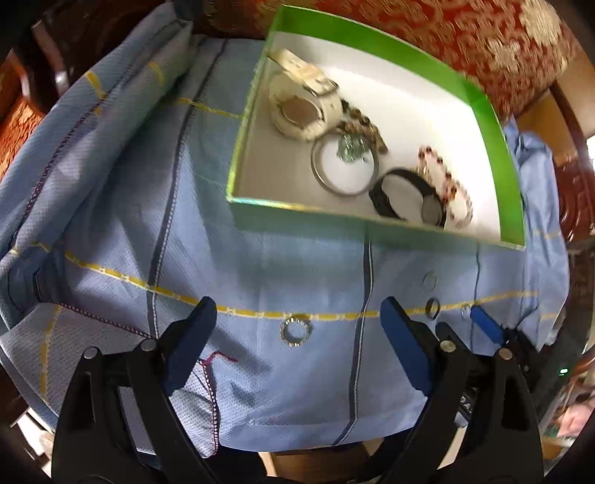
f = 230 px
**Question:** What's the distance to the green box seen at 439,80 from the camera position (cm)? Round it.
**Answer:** 19 cm.

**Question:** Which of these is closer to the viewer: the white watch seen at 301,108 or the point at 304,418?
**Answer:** The point at 304,418.

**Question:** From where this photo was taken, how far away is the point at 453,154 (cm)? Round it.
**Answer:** 22 cm.

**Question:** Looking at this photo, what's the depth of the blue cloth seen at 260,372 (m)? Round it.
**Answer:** 0.14 m.

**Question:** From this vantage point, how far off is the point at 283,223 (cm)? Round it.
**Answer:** 13 cm.

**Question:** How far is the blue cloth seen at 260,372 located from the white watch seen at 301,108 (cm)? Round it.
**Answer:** 21 cm.

